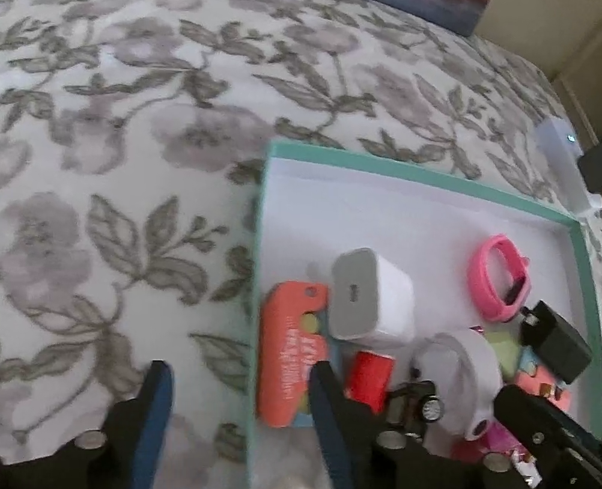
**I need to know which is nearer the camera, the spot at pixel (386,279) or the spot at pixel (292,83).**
spot at pixel (386,279)

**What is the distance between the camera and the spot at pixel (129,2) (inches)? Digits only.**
10.5

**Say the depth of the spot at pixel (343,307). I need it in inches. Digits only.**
6.7

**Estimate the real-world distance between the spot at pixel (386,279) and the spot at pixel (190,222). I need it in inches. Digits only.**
4.3

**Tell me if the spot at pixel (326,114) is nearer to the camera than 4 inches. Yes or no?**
No

